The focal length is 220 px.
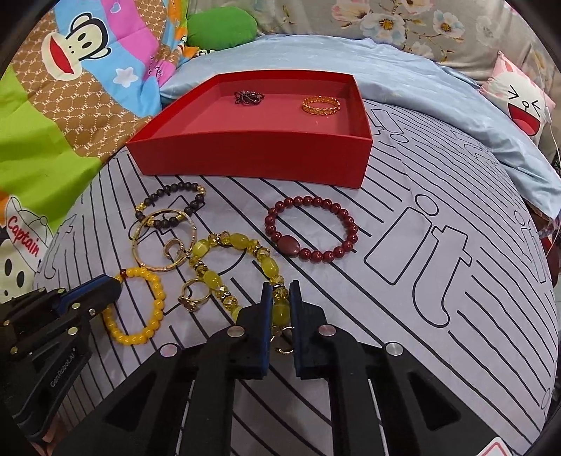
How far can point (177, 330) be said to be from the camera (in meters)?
0.122

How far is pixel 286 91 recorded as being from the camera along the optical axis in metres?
0.316

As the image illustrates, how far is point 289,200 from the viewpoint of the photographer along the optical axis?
170 mm

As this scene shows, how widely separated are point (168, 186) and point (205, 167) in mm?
43

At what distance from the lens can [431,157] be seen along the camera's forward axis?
209mm

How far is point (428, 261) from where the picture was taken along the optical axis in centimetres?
13.7

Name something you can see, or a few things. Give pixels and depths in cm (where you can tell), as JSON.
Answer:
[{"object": "dark red bead bracelet", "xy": [312, 228]}, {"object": "striped bedsheet", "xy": [438, 298], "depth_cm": 12.0}]

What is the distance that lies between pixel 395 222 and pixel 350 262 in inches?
2.19

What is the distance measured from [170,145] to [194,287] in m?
0.131

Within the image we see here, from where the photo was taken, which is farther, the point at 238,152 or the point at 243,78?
the point at 243,78

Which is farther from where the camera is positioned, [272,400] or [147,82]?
[147,82]

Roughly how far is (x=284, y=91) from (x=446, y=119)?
308 mm

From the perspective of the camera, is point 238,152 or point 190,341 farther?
point 238,152

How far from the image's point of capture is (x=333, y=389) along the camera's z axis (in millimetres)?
51

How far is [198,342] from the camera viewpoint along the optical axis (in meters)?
0.118

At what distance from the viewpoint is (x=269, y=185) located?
18.6 centimetres

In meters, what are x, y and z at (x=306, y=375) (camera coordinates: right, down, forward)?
(0.008, 0.046, 0.061)

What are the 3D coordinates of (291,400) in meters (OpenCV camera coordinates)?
(0.005, 0.092, 0.097)
